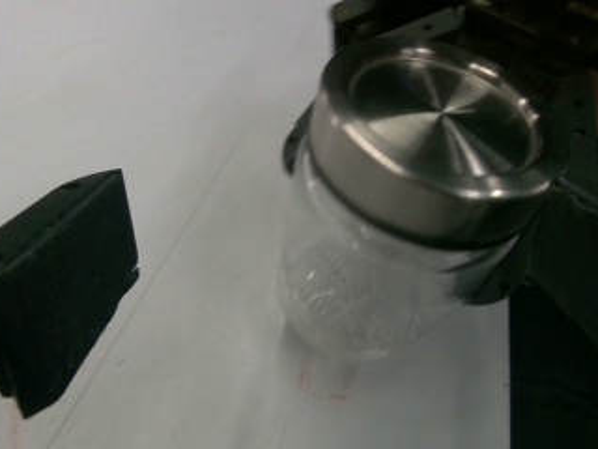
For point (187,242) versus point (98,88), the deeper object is point (98,88).
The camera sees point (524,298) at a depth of 0.246 meters.
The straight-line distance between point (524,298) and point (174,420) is 0.209 meters.
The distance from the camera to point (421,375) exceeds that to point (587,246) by 0.141 meters.
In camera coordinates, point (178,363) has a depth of 0.198 meters.
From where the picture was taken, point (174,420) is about 0.183 meters away.
